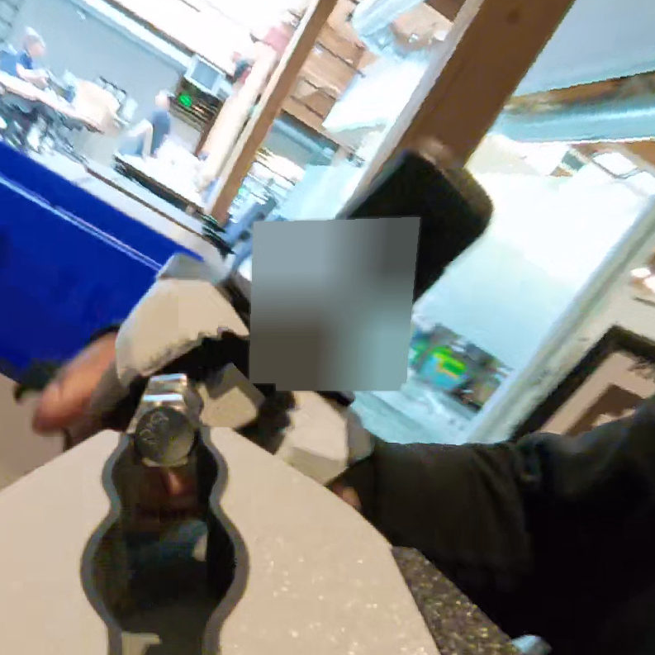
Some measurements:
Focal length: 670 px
When point (149,410) and point (480,292) are compared by camera distance, the farther is point (480,292).
The depth at point (249,564) is 0.087 m.
The depth at point (163,382) is 0.143 m.
Going straight from point (480,292) to point (249,564) covers 4.266 m.
Between point (149,410) and point (163,382), the distance is 0.017 m.
